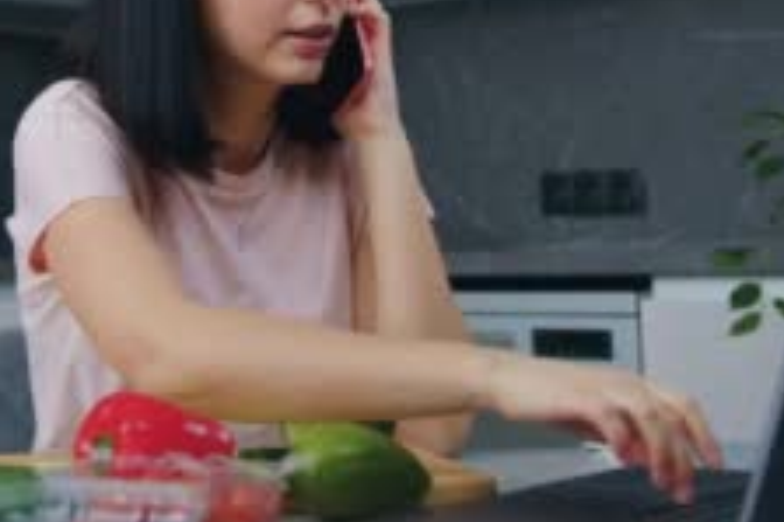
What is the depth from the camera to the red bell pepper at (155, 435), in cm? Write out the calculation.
Edge pixels: (79, 423), (236, 454)
Physical span parallel to the image plane ≈ 8.7 cm
Apparent span = √((236 - 79)² + (454 - 423)²) = 160 px
Focal length ≈ 1670 px
Distance from the camera = focal length · physical span / apparent span = 1670 · 8.7 / 160 = 90.8 cm
